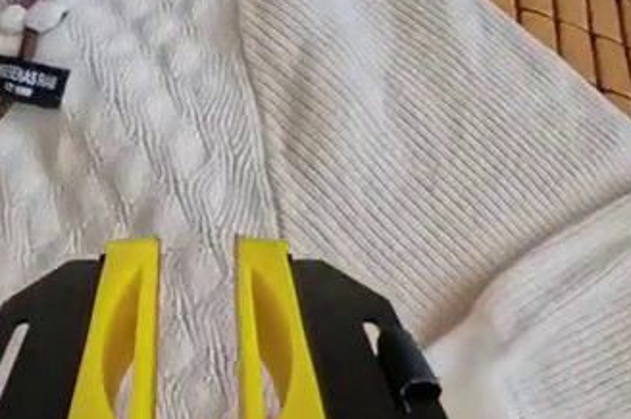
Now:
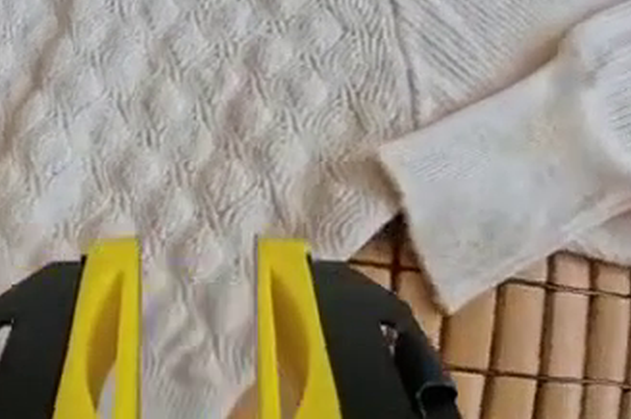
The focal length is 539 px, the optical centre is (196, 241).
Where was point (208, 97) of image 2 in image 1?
hidden
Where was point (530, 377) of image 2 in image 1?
out of view
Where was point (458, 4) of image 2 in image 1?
[356, 237]
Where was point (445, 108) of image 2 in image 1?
hidden
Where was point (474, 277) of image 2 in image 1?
out of view
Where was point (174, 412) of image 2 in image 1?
out of view
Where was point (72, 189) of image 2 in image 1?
out of view
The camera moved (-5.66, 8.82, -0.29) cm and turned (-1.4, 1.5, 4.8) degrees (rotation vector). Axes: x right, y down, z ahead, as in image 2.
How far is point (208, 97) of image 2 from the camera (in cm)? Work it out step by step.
In image 1: hidden, so can't triangulate
Depth ≈ 20.6 cm
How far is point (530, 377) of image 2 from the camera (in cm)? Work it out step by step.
In image 1: out of view, so can't triangulate
Depth ≈ 17.4 cm
